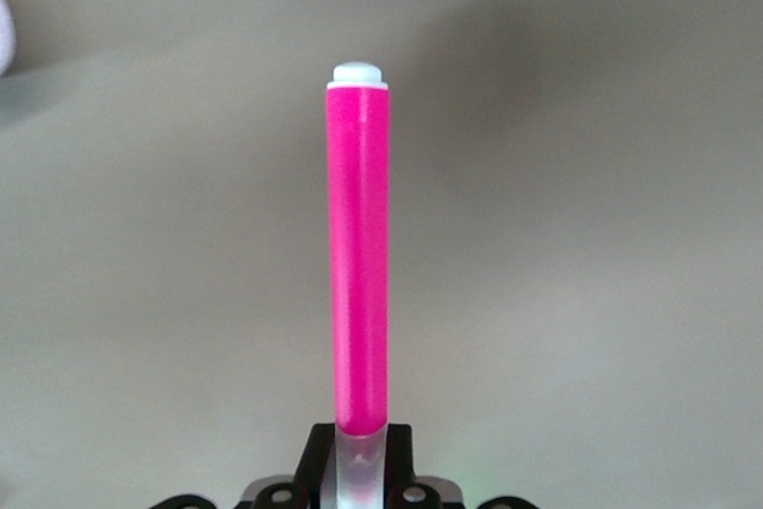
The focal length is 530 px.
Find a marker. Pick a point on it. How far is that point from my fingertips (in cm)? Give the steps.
Where the fingertips would meet: pixel (360, 454), depth ≈ 16.4 cm
Marker: pixel (357, 92), depth ≈ 12.3 cm
Forward = object depth - fingertip depth = 12.3 - 16.4 = -4.1 cm
Right of the fingertips ≈ 0.2 cm
Down from the fingertips ≈ -10.1 cm
Distance = sqrt(forward^2 + right^2 + down^2) = sqrt((-4.1)^2 + 0.2^2 + (-10.1)^2) = 10.9 cm
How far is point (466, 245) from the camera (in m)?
0.316
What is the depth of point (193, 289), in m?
0.350
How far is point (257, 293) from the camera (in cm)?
34.9
